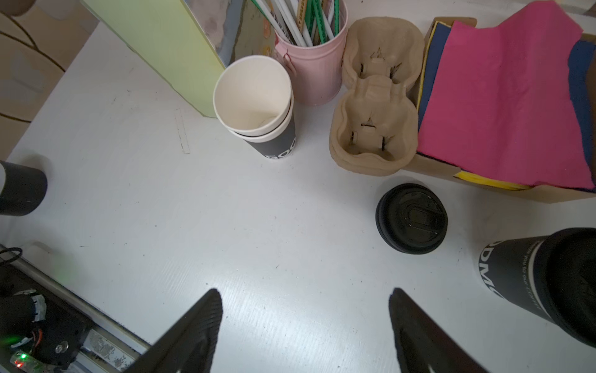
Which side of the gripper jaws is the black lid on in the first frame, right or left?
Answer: Right.
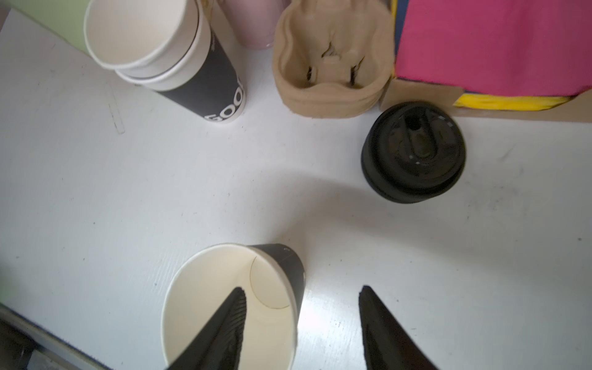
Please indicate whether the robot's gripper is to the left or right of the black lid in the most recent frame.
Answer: Left.
